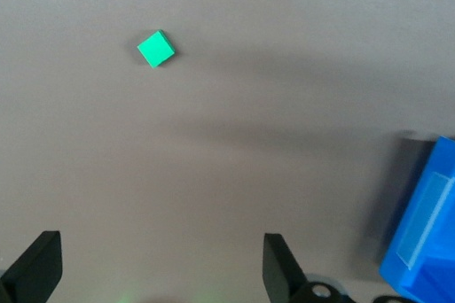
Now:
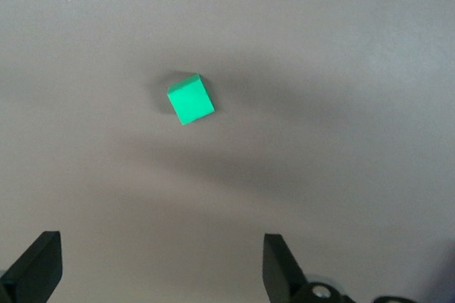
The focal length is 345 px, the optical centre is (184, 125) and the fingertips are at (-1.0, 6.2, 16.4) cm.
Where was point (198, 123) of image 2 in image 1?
[165, 65]
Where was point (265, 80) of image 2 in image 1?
[210, 24]
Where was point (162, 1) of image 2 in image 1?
out of view
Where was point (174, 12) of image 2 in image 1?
out of view
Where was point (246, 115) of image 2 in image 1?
[201, 54]
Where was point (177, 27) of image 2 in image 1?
out of view
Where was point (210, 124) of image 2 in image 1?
[175, 65]
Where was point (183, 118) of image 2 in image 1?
[152, 62]
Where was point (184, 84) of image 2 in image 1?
[149, 37]
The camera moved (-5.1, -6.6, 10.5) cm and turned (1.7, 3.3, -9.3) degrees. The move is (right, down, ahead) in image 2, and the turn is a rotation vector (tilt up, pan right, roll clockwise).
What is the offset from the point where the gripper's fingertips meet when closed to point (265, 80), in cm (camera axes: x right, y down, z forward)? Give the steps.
Same point in image 1: (210, 24)
Lens distortion: small
Corrected for the turn = (210, 24) rotated by (-1.7, -3.3, 9.3) degrees = (205, 39)
Parallax in x = 205 - 265 = -60 px
Pixels from centre = 205 - 184 = 21 px
Depth = (focal length × move right - pixels from centre × move ahead) / parallax = (345 × (-5.1) - 21 × 10.5) / (-60) = (-1759.5 - 220.5) / (-60) = -1980 / (-60) = 33.0 cm
Right of the camera = (x - centre x) × depth / focal length = (265 - 184) × 33.0 / 345 = 7.7 cm
Down from the camera = (y - centre y) × depth / focal length = (80 - 125) × 33.0 / 345 = -4.3 cm
Offset = (right, down, depth) - fingertips = (7.7, -4.3, 33.0) - (-1.0, 6.2, 16.4) = (8.7, -10.5, 16.6) cm
Would the fingertips close on that exact spot? no
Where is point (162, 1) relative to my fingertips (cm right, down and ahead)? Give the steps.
Same point in image 1: out of view, so can't triangulate
Depth ≈ 31.5 cm
Right of the camera = (x - centre x) × depth / focal length = (162 - 184) × 31.5 / 345 = -2.0 cm
Down from the camera = (y - centre y) × depth / focal length = (1 - 125) × 31.5 / 345 = -11.3 cm
Offset = (right, down, depth) - fingertips = (-2.0, -11.3, 31.5) - (-1.0, 6.2, 16.4) = (-1.0, -17.5, 15.1) cm
Would the fingertips close on that exact spot? no
